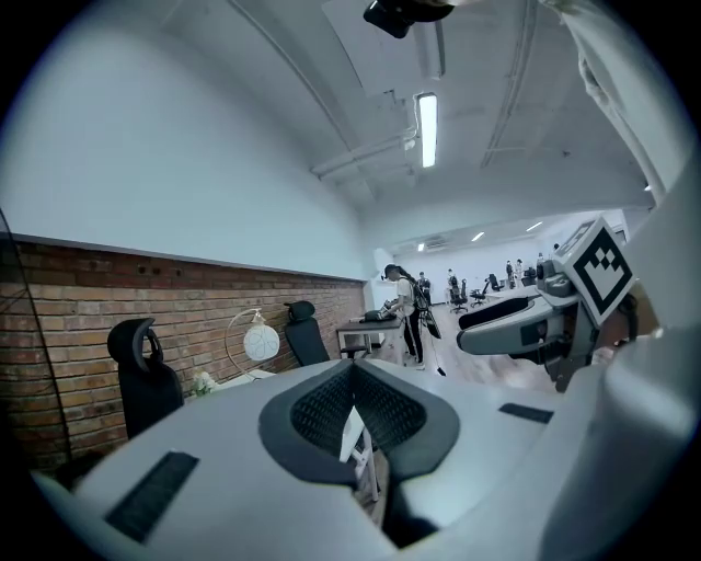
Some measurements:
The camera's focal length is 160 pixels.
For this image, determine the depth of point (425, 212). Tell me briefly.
In camera coordinates, point (425, 212) has a depth of 305.3 centimeters.
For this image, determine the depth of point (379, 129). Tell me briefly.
In camera coordinates, point (379, 129) has a depth of 177.2 centimeters.
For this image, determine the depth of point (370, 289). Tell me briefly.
In camera coordinates, point (370, 289) has a depth of 333.3 centimeters.
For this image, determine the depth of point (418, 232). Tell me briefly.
In camera coordinates, point (418, 232) has a depth of 313.8 centimeters.
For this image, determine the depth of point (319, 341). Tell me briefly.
In camera coordinates, point (319, 341) has a depth of 140.7 centimeters.
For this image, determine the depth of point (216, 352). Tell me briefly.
In camera coordinates, point (216, 352) has a depth of 74.4 centimeters.
